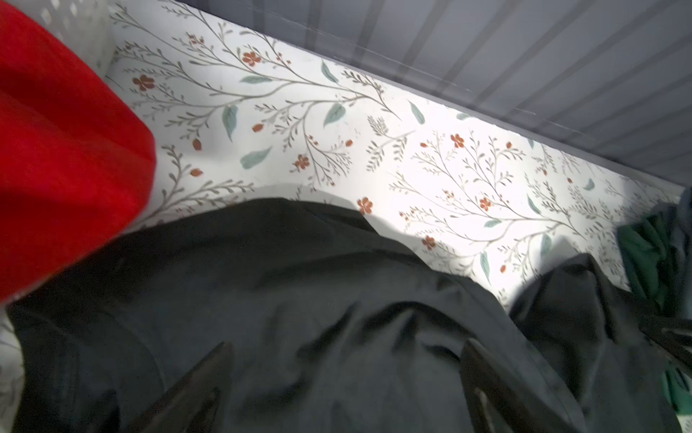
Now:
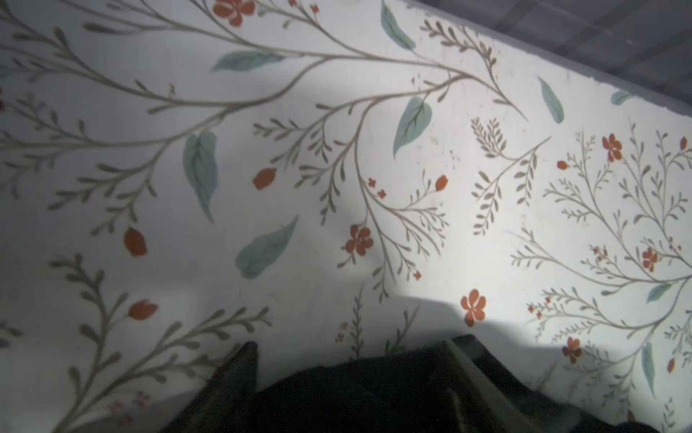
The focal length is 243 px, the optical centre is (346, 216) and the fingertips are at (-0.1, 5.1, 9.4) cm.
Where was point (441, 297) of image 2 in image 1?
[346, 197]
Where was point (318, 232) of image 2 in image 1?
[281, 154]
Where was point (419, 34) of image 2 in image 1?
[341, 76]
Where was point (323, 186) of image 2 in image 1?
[286, 135]
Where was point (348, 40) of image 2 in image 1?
[304, 76]
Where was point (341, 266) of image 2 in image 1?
[291, 172]
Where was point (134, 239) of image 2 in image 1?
[197, 143]
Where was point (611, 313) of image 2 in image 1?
[457, 228]
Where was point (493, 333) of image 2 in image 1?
[376, 221]
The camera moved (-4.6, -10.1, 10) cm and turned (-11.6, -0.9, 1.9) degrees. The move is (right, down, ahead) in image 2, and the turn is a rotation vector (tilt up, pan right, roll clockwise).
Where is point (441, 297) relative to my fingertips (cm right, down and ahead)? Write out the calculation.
Same point in image 1: (346, 197)
Lens distortion: small
Corrected for the turn = (346, 197) rotated by (11.6, 0.9, -1.9) degrees = (348, 146)
Parallax in y = 146 - 297 = -151 px
Pixels from centre = 146 - 216 = -70 px
Depth = (focal length * move down - pixels from centre * move ahead) / parallax = (243 * (-10.1) - (-70) * 10) / (-151) = (-2454.3 - (-700)) / (-151) = -1754.3 / (-151) = 11.6 cm
Right of the camera ~ 4.6 cm
Down from the camera ~ 3.6 cm
From the fingertips = (right, down, depth) - fingertips = (4.6, 3.6, 11.6) - (-0.1, 5.1, 9.4) = (4.7, -1.5, 2.2) cm
Between the fingers? no
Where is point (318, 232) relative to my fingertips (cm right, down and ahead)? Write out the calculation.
Same point in image 1: (281, 154)
Lens distortion: small, but non-square pixels can throw off triangulation
Depth by eye ~ 10.8 cm
Right of the camera = (x - centre x) * depth / focal length = (318 - 346) * 10.8 / 243 = -1.2 cm
Down from the camera = (y - centre y) * depth / focal length = (232 - 216) * 10.8 / 243 = 0.7 cm
From the fingertips = (right, down, depth) - fingertips = (-1.2, 0.7, 10.8) - (-0.1, 5.1, 9.4) = (-1.1, -4.4, 1.4) cm
Between the fingers? no
